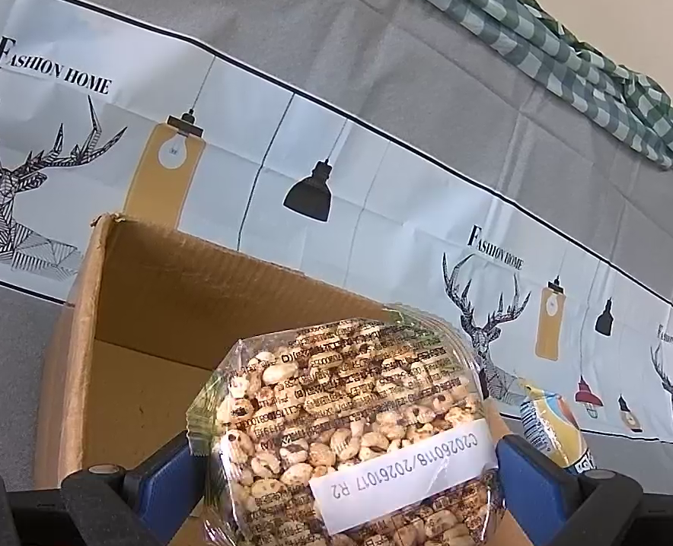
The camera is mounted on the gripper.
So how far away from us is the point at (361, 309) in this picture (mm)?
About 425 millimetres
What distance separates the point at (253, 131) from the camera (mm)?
About 594 millimetres
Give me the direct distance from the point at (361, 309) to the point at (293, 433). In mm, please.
About 298 millimetres
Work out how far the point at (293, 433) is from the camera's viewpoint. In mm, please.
About 129 millimetres
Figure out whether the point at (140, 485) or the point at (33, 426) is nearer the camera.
The point at (140, 485)
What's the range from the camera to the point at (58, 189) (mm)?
About 503 millimetres
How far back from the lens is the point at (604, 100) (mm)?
About 817 millimetres
